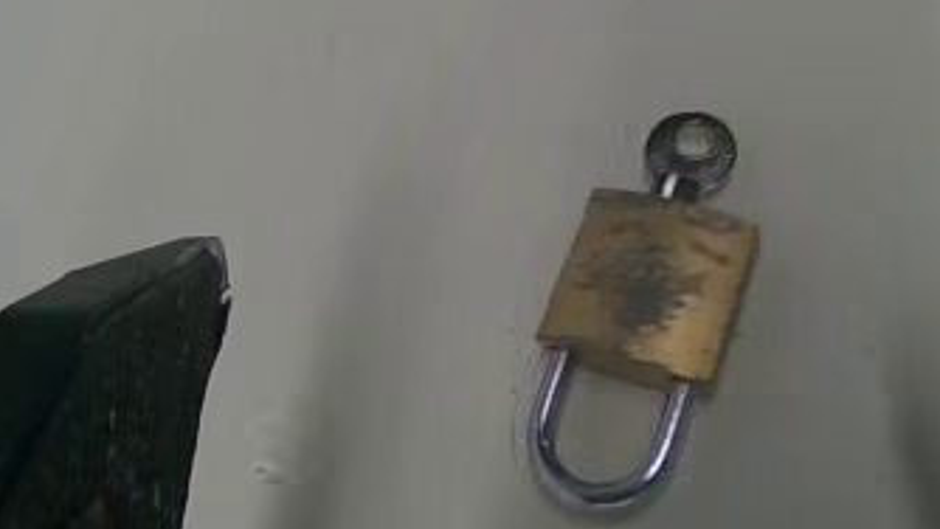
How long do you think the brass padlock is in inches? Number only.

2.3

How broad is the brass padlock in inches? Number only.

0.9

